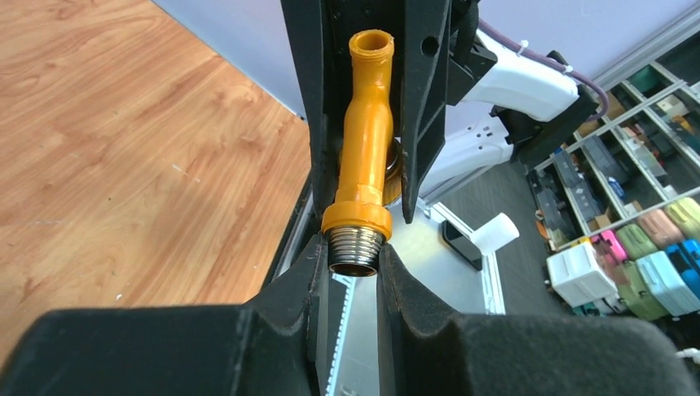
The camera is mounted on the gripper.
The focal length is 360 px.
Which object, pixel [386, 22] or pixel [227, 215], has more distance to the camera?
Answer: pixel [227, 215]
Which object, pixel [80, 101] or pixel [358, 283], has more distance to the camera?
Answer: pixel [358, 283]
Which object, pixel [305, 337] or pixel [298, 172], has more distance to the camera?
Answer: pixel [298, 172]
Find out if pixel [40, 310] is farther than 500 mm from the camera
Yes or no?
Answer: no
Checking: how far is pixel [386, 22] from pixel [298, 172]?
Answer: 490 mm
